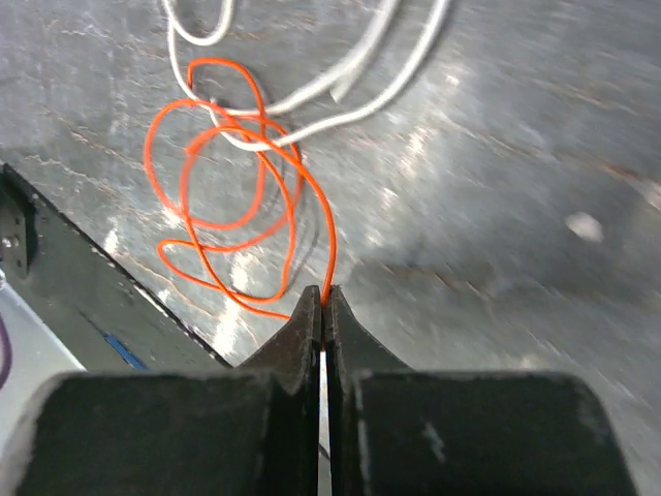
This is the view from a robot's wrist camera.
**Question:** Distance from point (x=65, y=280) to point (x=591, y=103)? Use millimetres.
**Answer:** 331 millimetres.

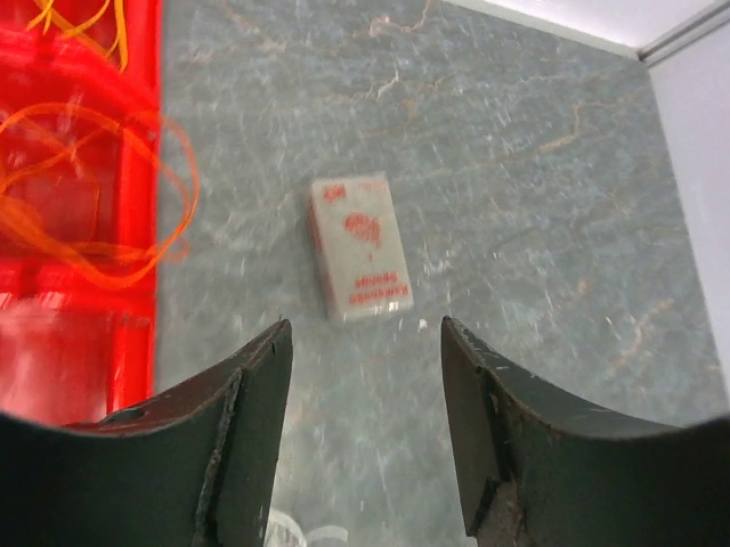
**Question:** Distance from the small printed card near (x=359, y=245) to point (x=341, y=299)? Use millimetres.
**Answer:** 46 millimetres.

